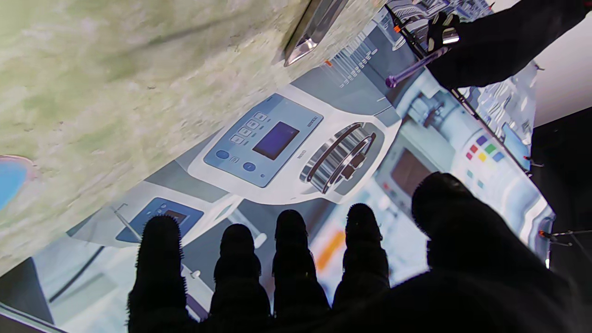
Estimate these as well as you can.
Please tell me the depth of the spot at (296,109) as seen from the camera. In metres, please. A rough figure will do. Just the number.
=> 0.78
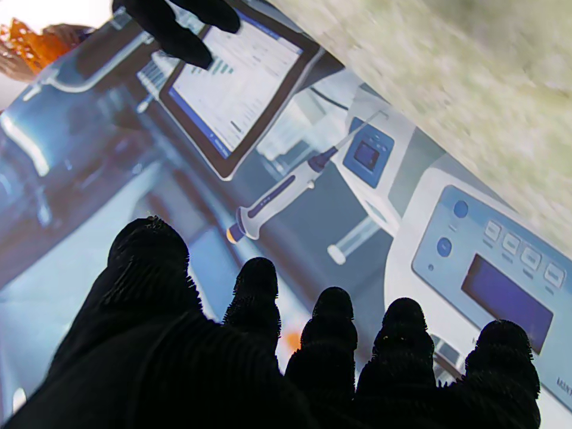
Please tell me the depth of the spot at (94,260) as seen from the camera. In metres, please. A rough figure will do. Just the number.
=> 0.78
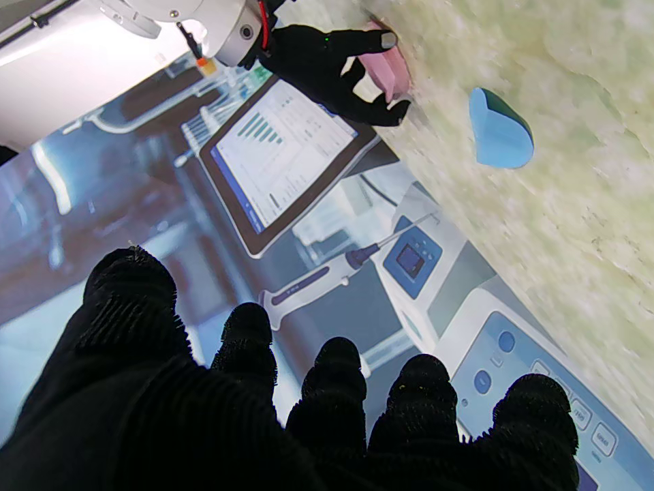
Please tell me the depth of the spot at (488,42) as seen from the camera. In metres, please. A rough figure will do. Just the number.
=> 0.26
